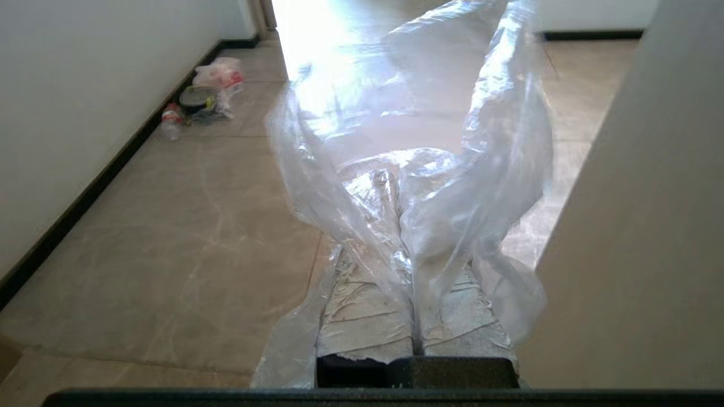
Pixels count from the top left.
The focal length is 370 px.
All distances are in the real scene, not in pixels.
What's the distance between point (584, 133) and point (246, 180)?
It comes to 44.8 in.
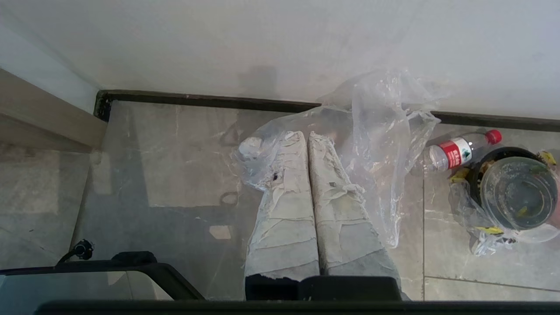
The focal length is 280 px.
What's the distance between the steel bin seen at (518, 193) and the black baseboard seen at (210, 100)?
It comes to 28.3 in.
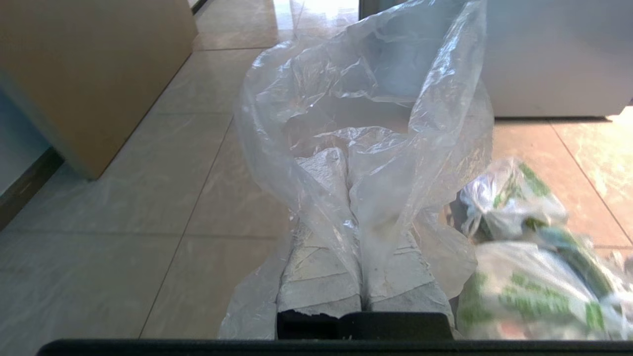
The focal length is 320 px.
What's the distance between point (600, 178) and point (52, 132)?
It comes to 66.6 in.
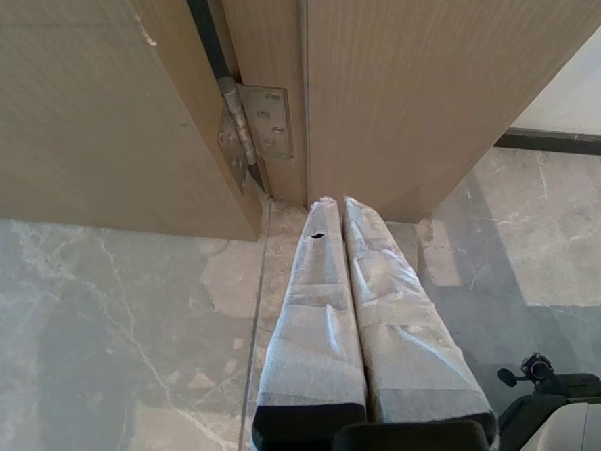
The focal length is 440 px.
What's the distance between the wooden door seen at (38, 108) and the marble-look floor tiles seen at (38, 338)?
It comes to 18.3 in.
